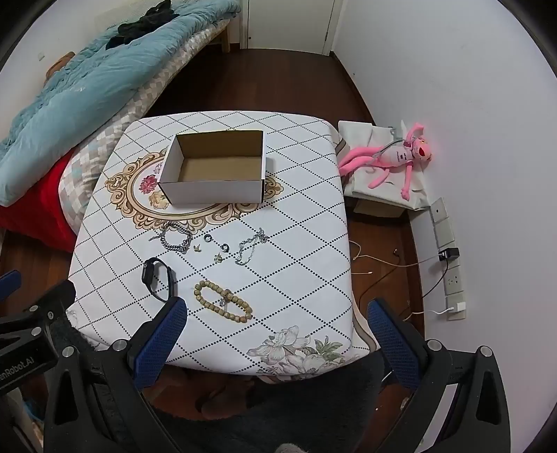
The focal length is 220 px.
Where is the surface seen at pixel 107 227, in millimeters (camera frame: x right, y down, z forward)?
(-347, -3, 336)

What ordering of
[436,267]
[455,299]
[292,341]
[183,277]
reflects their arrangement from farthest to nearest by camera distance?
[436,267], [455,299], [183,277], [292,341]

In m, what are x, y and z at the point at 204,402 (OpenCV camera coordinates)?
(-0.228, 0.535, 0.471)

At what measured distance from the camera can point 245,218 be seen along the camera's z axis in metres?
0.370

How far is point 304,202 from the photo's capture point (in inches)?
15.48

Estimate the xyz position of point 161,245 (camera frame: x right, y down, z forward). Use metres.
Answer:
(-0.204, 0.031, 0.335)

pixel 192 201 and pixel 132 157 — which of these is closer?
pixel 192 201

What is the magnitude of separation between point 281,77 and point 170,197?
151.8 cm

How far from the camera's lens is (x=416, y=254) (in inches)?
30.00

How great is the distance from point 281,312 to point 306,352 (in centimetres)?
7.4

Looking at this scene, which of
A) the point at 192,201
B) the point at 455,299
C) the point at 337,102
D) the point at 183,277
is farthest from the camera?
the point at 337,102

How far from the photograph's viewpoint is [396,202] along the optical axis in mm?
721

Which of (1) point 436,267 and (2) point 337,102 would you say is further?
(2) point 337,102

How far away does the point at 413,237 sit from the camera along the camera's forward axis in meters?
0.797

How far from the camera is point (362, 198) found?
74.6 cm

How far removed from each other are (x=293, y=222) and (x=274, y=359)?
0.228 meters

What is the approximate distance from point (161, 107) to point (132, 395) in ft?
5.157

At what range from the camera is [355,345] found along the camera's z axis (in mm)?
310

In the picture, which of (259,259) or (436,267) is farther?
(436,267)

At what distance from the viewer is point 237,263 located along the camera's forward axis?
0.336 metres

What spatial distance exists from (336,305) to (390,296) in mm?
594

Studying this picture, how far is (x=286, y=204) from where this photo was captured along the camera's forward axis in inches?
15.30

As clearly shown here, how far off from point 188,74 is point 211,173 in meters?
1.626
